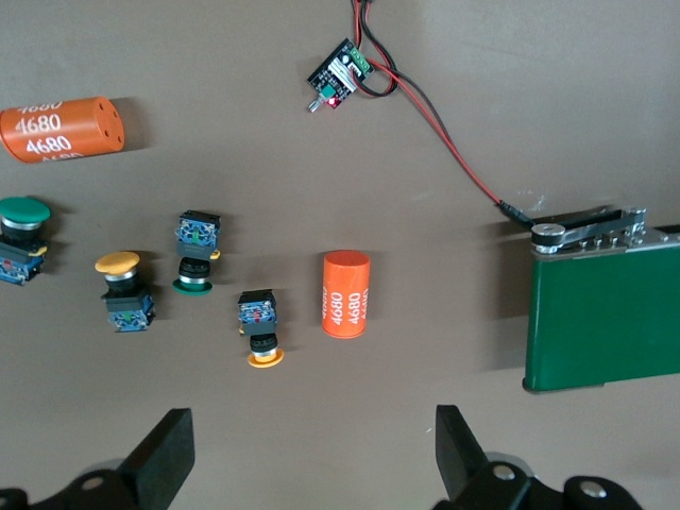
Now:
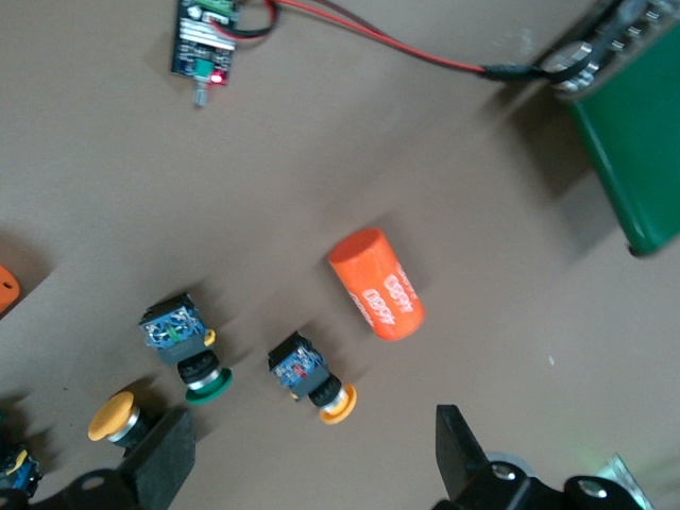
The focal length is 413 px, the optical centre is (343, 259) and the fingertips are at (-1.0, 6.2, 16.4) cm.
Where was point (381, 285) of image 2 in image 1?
[347, 295]
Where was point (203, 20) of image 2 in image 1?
[346, 65]
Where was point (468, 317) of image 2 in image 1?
[390, 357]
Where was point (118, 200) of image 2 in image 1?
[220, 132]
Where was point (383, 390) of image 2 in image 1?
[300, 369]
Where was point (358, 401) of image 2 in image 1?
[279, 364]
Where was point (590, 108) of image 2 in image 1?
[544, 269]
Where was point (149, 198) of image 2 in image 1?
[240, 143]
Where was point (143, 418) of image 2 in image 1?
[135, 278]
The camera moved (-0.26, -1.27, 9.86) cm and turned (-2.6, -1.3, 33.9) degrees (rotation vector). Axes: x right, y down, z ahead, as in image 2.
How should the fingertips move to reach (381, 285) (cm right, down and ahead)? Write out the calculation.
Same point in image 1: (347, 295)
Lens distortion: small
Corrected for the turn = (347, 295) rotated by (2.6, 1.3, -33.9) degrees = (370, 266)
Shift in y = 266 - 285 = -19 px
Pixels from centre = 266 - 259 = 7 px
Depth = (focal length * move down - pixels from centre * move ahead) / shift = (413 * (-1.27) - 7 * 9.86) / (-19) = (-524.51 - 69.02) / (-19) = -593.53 / (-19) = 31.2 cm
Right of the camera = (x - centre x) * depth / focal length = (381 - 343) * 31.2 / 413 = 2.9 cm
Down from the camera = (y - centre y) * depth / focal length = (285 - 259) * 31.2 / 413 = 2.0 cm
From the fingertips = (right, down, depth) - fingertips = (2.9, 2.0, 31.2) - (-1.0, 6.2, 16.4) = (3.9, -4.2, 14.8) cm
Would closing now pinch that exact spot? no
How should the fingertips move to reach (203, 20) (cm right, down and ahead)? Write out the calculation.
Same point in image 1: (346, 65)
Lens distortion: small
Corrected for the turn = (346, 65) rotated by (2.6, 1.3, -33.9) degrees = (239, 73)
Shift in y = 73 - 20 = 53 px
Pixels from centre = 73 - 259 = -186 px
Depth = (focal length * move down - pixels from centre * move ahead) / shift = (413 * (-1.27) - (-186) * 9.86) / 53 = (-524.51 - (-1833.96)) / 53 = 1309.45 / 53 = 24.7 cm
Right of the camera ≈ -8.5 cm
Down from the camera ≈ -14.4 cm
From the fingertips = (right, down, depth) - fingertips = (-8.5, -14.4, 24.7) - (-1.0, 6.2, 16.4) = (-7.5, -20.6, 8.3) cm
Would closing now pinch that exact spot? no
